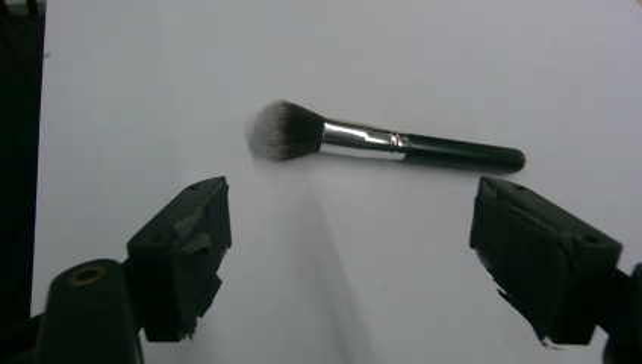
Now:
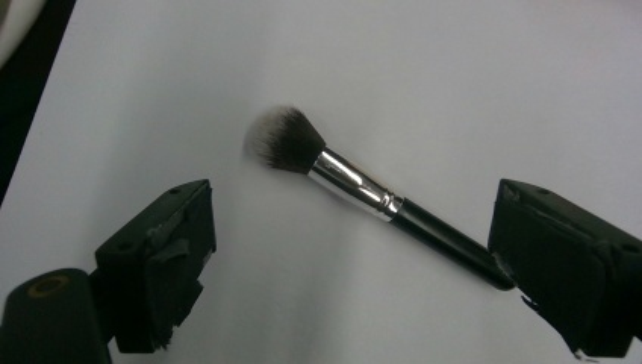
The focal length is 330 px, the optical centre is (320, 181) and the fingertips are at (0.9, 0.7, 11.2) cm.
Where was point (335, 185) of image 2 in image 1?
[345, 147]
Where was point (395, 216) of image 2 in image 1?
[408, 150]
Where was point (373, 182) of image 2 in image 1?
[376, 130]
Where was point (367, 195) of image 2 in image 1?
[376, 143]
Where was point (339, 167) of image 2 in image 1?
[344, 131]
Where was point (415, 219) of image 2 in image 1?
[425, 145]
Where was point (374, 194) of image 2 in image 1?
[382, 140]
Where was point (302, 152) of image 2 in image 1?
[307, 135]
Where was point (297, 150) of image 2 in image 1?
[303, 132]
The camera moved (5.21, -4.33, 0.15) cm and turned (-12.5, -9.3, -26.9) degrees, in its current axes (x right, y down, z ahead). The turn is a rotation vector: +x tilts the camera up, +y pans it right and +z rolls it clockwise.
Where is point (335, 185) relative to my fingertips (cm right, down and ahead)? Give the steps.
In image 1: (345, 147)
Lens distortion: small
Without the rotation = (345, 147) rotated by (12.5, 9.3, 26.9) degrees = (432, 101)
Parallax in x = 432 - 335 = 97 px
Pixels from centre = 432 - 320 = 112 px
Depth = (focal length × move right - pixels from centre × move ahead) / parallax = (330 × 5.21 - 112 × 0.15) / 97 = (1719.3 - 16.8) / 97 = 1702.5 / 97 = 17.6 cm
Right of the camera = (x - centre x) × depth / focal length = (335 - 320) × 17.6 / 330 = 0.8 cm
Down from the camera = (y - centre y) × depth / focal length = (185 - 181) × 17.6 / 330 = 0.2 cm
Offset = (right, down, depth) - fingertips = (0.8, 0.2, 17.6) - (0.9, 0.7, 11.2) = (-0.1, -0.5, 6.4) cm
Would closing now pinch that exact spot? no
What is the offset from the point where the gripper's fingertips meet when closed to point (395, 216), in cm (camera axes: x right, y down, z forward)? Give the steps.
In image 1: (408, 150)
Lens distortion: small
Without the rotation = (408, 150) rotated by (12.5, 9.3, 26.9) degrees = (493, 135)
Parallax in x = 493 - 395 = 98 px
Pixels from centre = 493 - 320 = 173 px
Depth = (focal length × move right - pixels from centre × move ahead) / parallax = (330 × 5.21 - 173 × 0.15) / 98 = (1719.3 - 25.95) / 98 = 1693.35 / 98 = 17.3 cm
Right of the camera = (x - centre x) × depth / focal length = (395 - 320) × 17.3 / 330 = 3.9 cm
Down from the camera = (y - centre y) × depth / focal length = (216 - 181) × 17.3 / 330 = 1.8 cm
Offset = (right, down, depth) - fingertips = (3.9, 1.8, 17.3) - (0.9, 0.7, 11.2) = (3.0, 1.1, 6.1) cm
Would closing now pinch that exact spot? no
